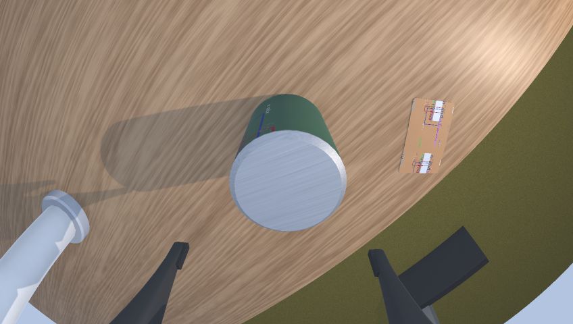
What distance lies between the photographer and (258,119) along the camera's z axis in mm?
190

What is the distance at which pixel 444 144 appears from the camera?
0.268 metres

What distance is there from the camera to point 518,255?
1709 millimetres

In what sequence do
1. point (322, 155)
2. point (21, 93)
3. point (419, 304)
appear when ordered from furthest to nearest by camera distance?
point (419, 304), point (21, 93), point (322, 155)

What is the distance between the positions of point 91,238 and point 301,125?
15.28 inches

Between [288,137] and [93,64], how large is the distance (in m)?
0.240

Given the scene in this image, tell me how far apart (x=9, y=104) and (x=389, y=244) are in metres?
1.761

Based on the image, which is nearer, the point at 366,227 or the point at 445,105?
the point at 445,105

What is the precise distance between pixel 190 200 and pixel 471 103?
0.342 metres

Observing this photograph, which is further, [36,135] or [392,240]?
[392,240]

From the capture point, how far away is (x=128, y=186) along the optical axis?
0.291 m

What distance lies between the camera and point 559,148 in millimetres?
1235

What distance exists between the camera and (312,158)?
0.154 meters

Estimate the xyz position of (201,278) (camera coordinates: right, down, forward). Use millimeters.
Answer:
(-128, 174, 362)

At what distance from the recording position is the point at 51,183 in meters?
0.290

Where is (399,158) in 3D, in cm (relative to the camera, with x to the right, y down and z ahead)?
(12.4, -0.4, 27.6)

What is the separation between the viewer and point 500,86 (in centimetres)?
23.5

